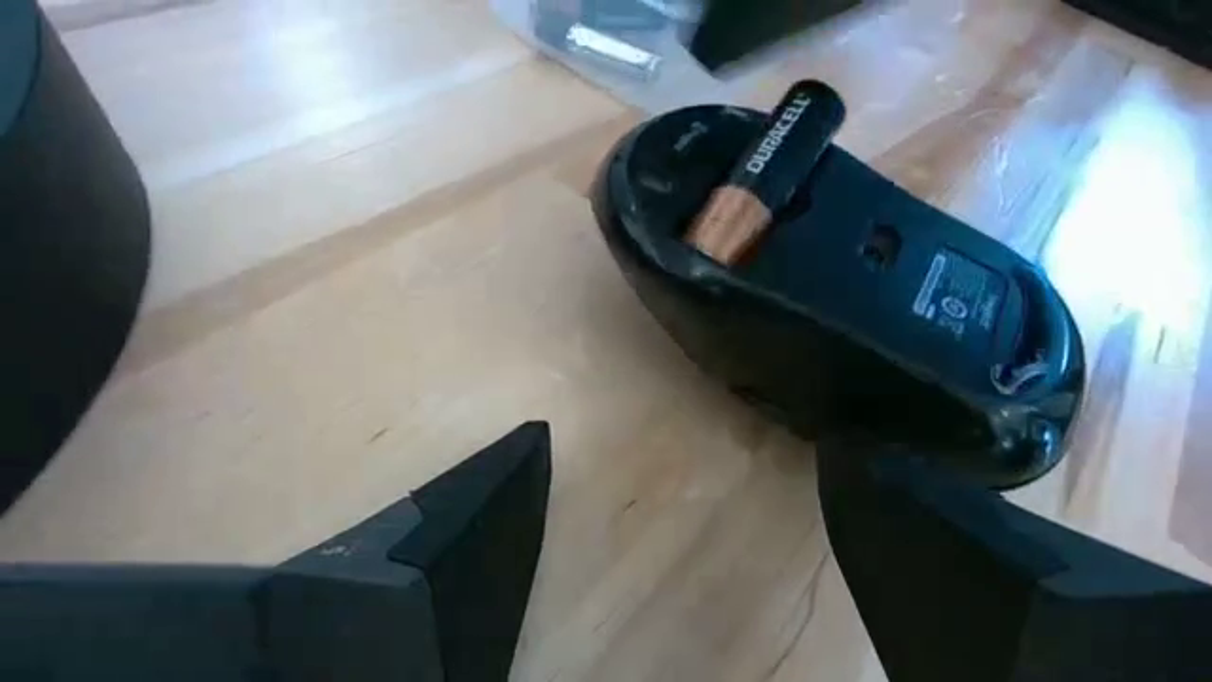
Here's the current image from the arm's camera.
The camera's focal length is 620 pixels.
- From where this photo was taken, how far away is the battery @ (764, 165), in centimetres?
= 12.6
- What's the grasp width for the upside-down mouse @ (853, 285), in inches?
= 2.3
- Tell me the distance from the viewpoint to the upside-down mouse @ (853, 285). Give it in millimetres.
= 119
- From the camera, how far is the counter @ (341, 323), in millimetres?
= 135
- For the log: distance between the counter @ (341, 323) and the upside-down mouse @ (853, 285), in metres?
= 0.108
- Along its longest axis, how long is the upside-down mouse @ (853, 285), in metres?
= 0.105
